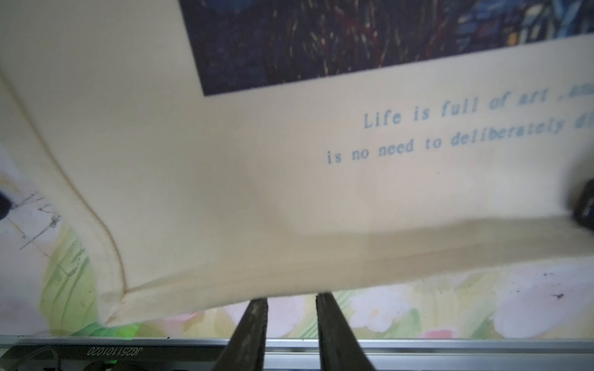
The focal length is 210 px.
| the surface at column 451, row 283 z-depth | 0.14 metres |
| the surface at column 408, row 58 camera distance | 0.07 metres |
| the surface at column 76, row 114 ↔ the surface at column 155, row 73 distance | 0.04 metres |
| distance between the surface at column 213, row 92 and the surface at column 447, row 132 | 0.09 metres |
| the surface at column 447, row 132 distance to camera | 0.08 metres |
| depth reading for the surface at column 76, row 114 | 0.09 metres |
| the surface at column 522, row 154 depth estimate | 0.09 metres |
